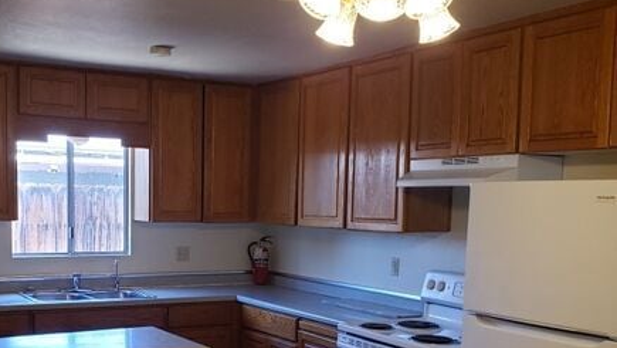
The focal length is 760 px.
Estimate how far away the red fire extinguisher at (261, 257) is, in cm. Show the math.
Opposite edges: (262, 236), (260, 285)
True span ≈ 36.4 cm
Apparent span = √((262 − 260)² + (285 − 236)²) = 49 px
Distance from the camera = focal length × true span / apparent span = 760 × 36.4 / 49 = 564.6 cm
